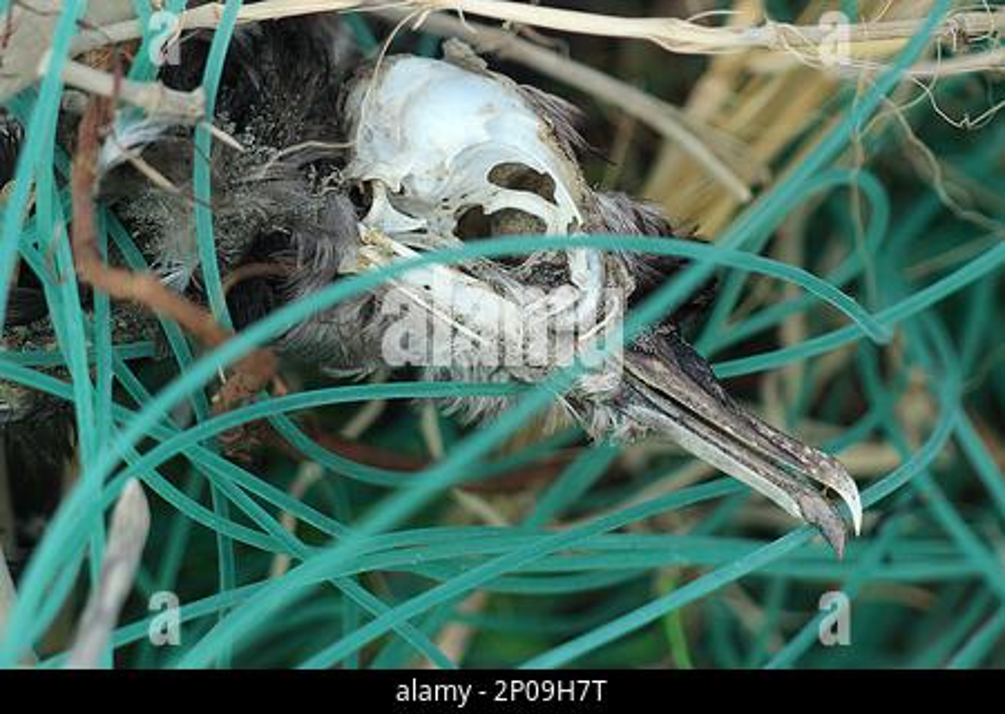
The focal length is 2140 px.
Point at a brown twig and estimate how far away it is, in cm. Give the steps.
Pixel: (148, 282)
Edges: (74, 155), (244, 402)
Span in the image = √((244 − 74)² + (402 − 155)²) = 300 px
Actual span ≈ 4.2 cm
Depth = focal length × actual span / span in the image = 2140 × 4.2 / 300 = 30.0 cm
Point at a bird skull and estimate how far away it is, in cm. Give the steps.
Pixel: (456, 155)
Edges: (347, 108), (581, 215)
Span in the image = √((581 − 347)² + (215 − 108)²) = 257 px
Actual span ≈ 4.0 cm
Depth = focal length × actual span / span in the image = 2140 × 4.0 / 257 = 33.3 cm
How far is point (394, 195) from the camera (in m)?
0.332
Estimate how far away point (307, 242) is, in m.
0.331
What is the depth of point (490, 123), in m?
0.327
